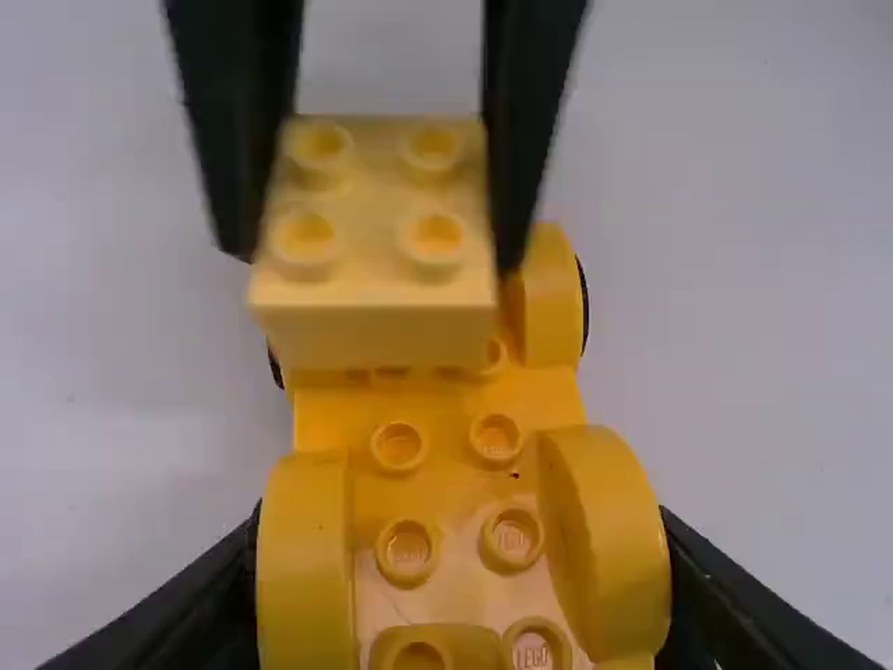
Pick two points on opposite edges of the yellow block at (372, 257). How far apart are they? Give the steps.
Real size ≈ 3.9 cm
Endpoints: (372, 117), (372, 366)
Size in pixels = 366 − 117 = 249 px
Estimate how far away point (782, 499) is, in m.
0.114
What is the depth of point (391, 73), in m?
0.176
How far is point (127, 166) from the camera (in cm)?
14.4
